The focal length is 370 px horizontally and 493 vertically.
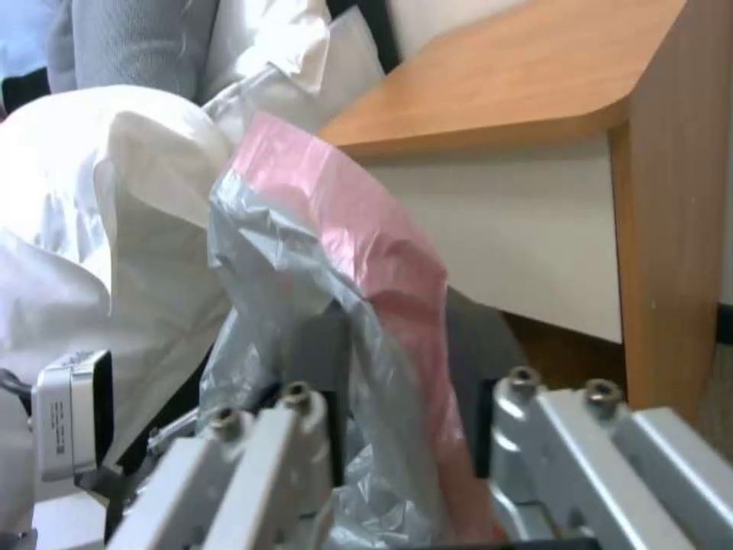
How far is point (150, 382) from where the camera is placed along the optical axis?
0.448 m

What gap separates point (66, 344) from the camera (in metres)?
0.392

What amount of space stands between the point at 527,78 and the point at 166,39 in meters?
0.521

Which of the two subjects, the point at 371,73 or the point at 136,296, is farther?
the point at 371,73

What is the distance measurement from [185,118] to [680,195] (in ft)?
1.702

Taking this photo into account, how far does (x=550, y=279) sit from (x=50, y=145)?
1.529 ft

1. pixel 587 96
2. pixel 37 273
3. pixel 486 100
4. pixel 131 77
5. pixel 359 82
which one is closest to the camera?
pixel 587 96

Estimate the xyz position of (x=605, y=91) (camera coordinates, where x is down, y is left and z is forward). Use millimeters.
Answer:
(-90, -156, 238)

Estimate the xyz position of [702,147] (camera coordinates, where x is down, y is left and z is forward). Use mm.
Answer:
(-101, -350, 380)

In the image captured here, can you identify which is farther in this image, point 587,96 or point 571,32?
point 571,32

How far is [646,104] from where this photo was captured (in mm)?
246

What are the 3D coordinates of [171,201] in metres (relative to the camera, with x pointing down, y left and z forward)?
(-0.054, 0.189, 0.357)

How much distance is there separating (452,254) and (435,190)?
6.0cm

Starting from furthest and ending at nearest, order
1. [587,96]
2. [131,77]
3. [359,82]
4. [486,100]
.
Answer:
[359,82] > [131,77] > [486,100] > [587,96]

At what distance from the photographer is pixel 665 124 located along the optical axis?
0.283 metres

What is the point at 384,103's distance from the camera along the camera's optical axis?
47.6 cm

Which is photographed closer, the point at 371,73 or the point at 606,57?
the point at 606,57

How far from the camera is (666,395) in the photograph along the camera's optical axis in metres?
0.375

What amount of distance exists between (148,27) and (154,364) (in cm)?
37.6

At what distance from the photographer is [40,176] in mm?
339

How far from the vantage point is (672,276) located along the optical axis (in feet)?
1.146

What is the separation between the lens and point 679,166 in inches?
12.88

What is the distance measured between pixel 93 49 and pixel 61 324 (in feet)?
1.158
